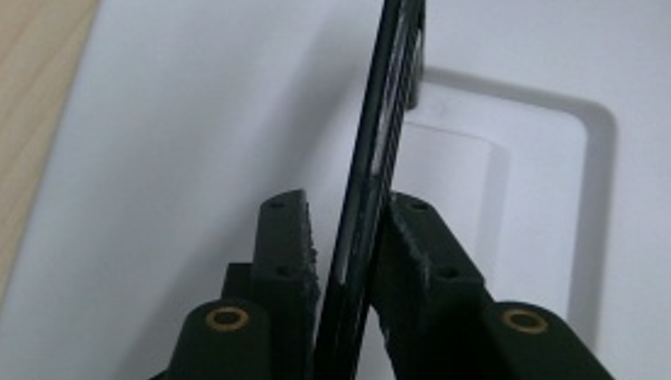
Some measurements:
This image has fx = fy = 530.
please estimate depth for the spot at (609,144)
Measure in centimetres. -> 14.3 centimetres, roughly.
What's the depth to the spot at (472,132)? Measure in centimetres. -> Roughly 14.4 centimetres from the viewpoint.
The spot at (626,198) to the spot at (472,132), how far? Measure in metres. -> It comes to 0.042 metres.
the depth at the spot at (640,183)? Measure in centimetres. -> Estimated at 14.2 centimetres.
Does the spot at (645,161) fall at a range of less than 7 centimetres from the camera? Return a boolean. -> False
